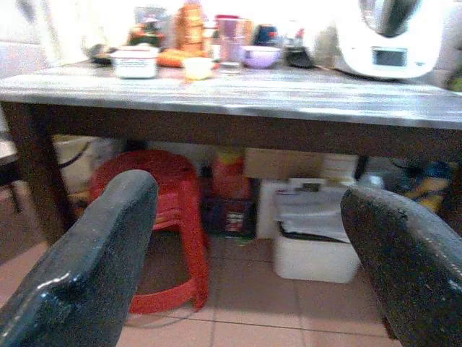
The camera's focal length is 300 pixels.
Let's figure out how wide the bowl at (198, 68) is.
Around 7.5 cm across.
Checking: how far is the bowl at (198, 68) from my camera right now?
Around 74.7 cm.
